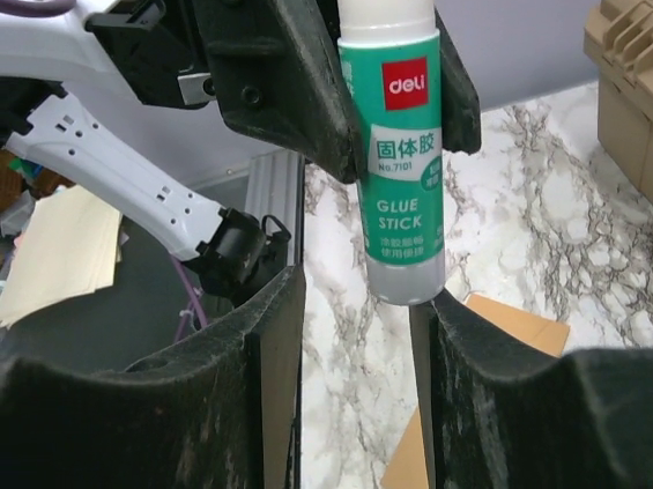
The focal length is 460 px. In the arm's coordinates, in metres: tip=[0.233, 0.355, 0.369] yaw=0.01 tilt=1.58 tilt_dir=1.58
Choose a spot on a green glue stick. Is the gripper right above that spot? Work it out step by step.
Green glue stick: pixel (388, 43)
Where the gripper would land: (470, 484)
Gap right in the image ≈ 0.030 m, ignoring height (the point only appears left of the landing spot because of the viewpoint)
Gap up in the image ≈ -0.008 m, ignoring height (the point only appears above the landing spot because of the viewpoint)
Image right, in the arm's axes = (cos(yaw), sin(yaw)) = (cos(0.01), sin(0.01)) = (1.000, 0.010)
Image up, in the arm's axes = (-sin(yaw), cos(yaw)) = (-0.010, 1.000)
Move = gap right · image right + gap up · image up = 0.030 · (1.000, 0.010) + (-0.008) · (-0.010, 1.000) = (0.030, -0.008) m
New position = tip + move = (0.233, 0.355) + (0.030, -0.008) = (0.263, 0.347) m
Distance to move = √(0.030² + (-0.008)²) = 0.031 m
Lined up (within 0.02 m)? 0.031 ≥ 0.02, so no
